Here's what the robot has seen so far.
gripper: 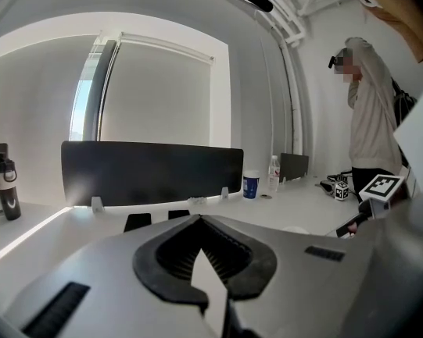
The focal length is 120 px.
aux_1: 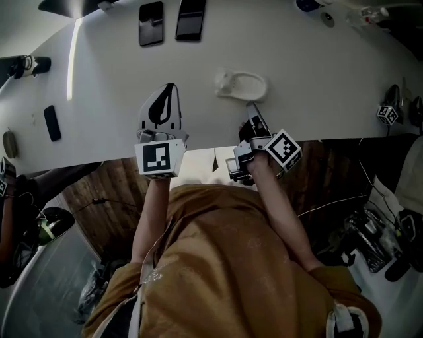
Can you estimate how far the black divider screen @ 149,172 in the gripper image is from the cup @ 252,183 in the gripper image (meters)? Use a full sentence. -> distance from the cup @ 252,183 in the gripper image to the black divider screen @ 149,172 in the gripper image is roughly 0.446 meters
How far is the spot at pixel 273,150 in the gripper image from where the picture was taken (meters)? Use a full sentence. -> The camera sees the spot at pixel 273,150 in the gripper image at a depth of 0.996 meters.
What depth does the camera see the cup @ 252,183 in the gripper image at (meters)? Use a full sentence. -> The cup @ 252,183 in the gripper image sits 0.549 meters from the camera.
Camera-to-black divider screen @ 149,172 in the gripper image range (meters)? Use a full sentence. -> From the look of it, the black divider screen @ 149,172 in the gripper image is 0.385 meters from the camera.
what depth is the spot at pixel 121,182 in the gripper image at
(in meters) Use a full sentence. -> The distance between the camera and the spot at pixel 121,182 in the gripper image comes out to 0.337 meters.
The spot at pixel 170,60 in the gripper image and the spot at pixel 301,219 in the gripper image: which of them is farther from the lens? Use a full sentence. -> Depth comparison of the spot at pixel 170,60 in the gripper image and the spot at pixel 301,219 in the gripper image: the farther is the spot at pixel 170,60 in the gripper image.
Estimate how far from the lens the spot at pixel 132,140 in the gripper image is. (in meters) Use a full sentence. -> From the look of it, the spot at pixel 132,140 in the gripper image is 0.535 meters from the camera.
